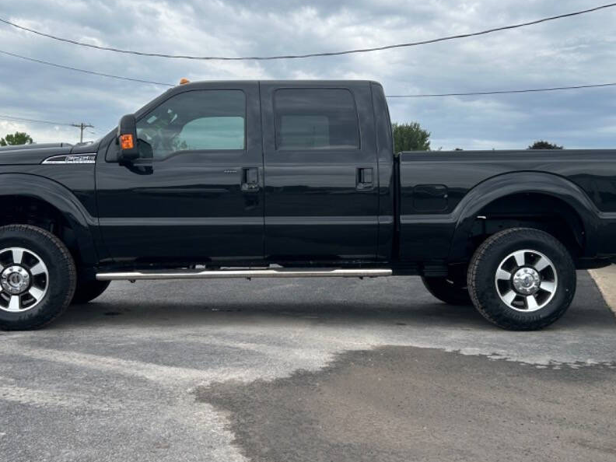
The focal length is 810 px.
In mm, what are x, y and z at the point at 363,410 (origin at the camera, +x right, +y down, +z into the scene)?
(301, 973, 4374)

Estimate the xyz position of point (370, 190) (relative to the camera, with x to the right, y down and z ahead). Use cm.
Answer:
(53, -34, 683)

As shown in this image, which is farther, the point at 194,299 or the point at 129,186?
the point at 194,299

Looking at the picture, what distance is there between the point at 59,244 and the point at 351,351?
2.62 meters

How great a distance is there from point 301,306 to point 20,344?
10.1 ft

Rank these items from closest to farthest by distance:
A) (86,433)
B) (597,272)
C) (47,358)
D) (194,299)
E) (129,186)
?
(86,433)
(47,358)
(129,186)
(194,299)
(597,272)

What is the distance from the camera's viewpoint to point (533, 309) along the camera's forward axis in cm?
687

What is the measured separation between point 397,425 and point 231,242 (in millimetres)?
3061

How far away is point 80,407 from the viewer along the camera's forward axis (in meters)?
4.33

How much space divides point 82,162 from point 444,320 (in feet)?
11.7

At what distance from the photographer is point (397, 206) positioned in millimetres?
6862

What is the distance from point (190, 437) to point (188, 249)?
316cm

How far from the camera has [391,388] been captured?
16.0ft

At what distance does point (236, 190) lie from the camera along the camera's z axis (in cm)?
678

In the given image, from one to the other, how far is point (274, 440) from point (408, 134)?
72199 millimetres

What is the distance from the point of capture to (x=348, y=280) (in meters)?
11.0

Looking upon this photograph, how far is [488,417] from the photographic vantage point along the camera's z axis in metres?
4.30

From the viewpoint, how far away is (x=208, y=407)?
4319 mm

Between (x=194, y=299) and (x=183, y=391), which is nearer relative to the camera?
(x=183, y=391)

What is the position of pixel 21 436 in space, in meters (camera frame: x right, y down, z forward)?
(-1.37, 0.98, 3.81)

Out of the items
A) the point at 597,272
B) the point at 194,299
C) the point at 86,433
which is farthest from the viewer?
the point at 597,272

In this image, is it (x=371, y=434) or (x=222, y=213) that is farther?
(x=222, y=213)

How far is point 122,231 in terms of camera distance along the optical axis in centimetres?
676
